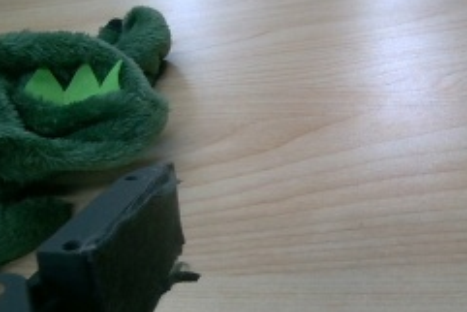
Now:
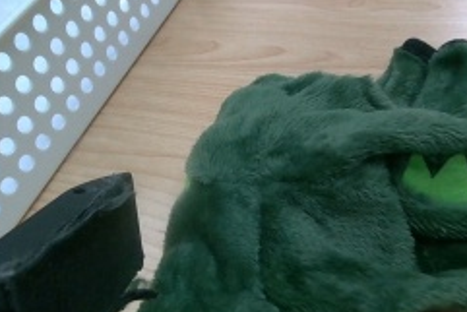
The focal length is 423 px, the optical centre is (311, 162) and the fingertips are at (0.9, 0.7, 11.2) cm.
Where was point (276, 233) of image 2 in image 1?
out of view
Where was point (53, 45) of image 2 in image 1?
out of view
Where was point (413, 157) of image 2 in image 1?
[39, 71]
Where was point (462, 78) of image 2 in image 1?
[132, 29]
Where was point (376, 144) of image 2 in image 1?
out of view
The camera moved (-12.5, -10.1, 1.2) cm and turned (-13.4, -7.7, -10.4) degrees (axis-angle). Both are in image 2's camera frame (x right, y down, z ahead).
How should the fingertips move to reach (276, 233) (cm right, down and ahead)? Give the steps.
Same point in image 1: out of view, so can't triangulate
Depth ~ 15.5 cm
Right of the camera = (x - centre x) * depth / focal length = (276 - 311) * 15.5 / 423 = -1.3 cm
Down from the camera = (y - centre y) * depth / focal length = (233 - 162) * 15.5 / 423 = 2.6 cm
From the fingertips = (right, down, depth) - fingertips = (-1.3, 2.6, 15.5) - (0.9, 0.7, 11.2) = (-2.2, 1.9, 4.3) cm
Is that point where the fingertips would close? no
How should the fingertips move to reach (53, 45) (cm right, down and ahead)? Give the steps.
Same point in image 1: out of view, so can't triangulate
Depth ~ 23.1 cm
Right of the camera = (x - centre x) * depth / focal length = (53 - 311) * 23.1 / 423 = -14.1 cm
Down from the camera = (y - centre y) * depth / focal length = (45 - 162) * 23.1 / 423 = -6.4 cm
From the fingertips = (right, down, depth) - fingertips = (-14.1, -6.4, 23.1) - (0.9, 0.7, 11.2) = (-15.0, -7.1, 11.9) cm
Is that point where the fingertips would close? no
